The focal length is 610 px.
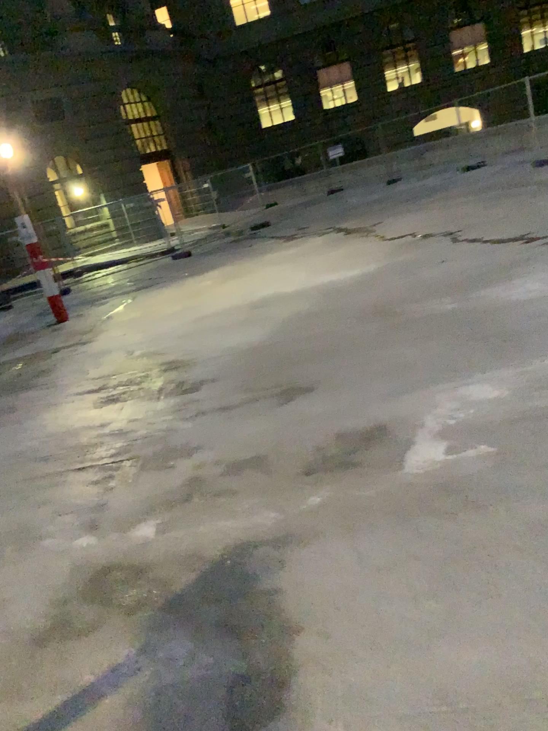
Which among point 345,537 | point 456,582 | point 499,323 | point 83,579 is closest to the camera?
point 456,582

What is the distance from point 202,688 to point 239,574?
0.58 metres

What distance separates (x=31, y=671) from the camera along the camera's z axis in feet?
7.59

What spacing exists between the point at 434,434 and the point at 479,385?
0.64 m

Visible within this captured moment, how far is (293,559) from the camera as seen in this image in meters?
2.54

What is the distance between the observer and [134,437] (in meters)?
4.43

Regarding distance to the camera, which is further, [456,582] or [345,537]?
[345,537]

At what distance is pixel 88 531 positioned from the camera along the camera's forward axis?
3246mm

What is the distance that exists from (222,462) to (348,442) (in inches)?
30.1

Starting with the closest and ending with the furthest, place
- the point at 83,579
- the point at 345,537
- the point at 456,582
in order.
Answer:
1. the point at 456,582
2. the point at 345,537
3. the point at 83,579

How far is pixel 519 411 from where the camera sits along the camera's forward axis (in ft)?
10.8

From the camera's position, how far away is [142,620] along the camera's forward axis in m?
2.42

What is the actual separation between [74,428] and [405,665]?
12.1 feet

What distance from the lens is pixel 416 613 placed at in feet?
6.80

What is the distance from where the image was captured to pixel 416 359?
4449mm

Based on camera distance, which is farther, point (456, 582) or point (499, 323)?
point (499, 323)

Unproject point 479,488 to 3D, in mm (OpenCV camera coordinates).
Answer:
(916, 578, 2691)

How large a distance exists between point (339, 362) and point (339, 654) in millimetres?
3001

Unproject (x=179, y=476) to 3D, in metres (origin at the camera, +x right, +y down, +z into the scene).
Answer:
(-0.55, 0.71, 3.60)

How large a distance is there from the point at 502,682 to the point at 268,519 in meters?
1.35

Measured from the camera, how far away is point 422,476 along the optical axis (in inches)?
114

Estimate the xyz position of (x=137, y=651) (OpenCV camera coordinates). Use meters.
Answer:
(-0.50, 1.09, 2.26)
